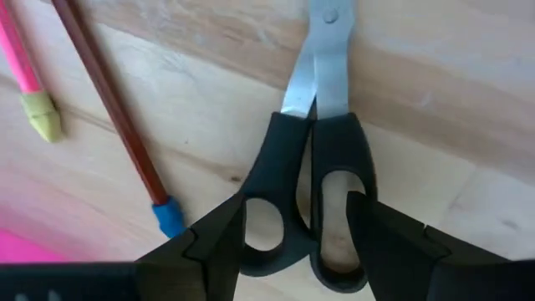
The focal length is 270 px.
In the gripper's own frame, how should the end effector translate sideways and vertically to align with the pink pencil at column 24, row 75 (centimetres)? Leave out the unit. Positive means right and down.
-12.7, -4.7

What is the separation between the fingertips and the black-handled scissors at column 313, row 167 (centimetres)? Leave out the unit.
1.6

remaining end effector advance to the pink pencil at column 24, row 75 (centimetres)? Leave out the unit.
3.6

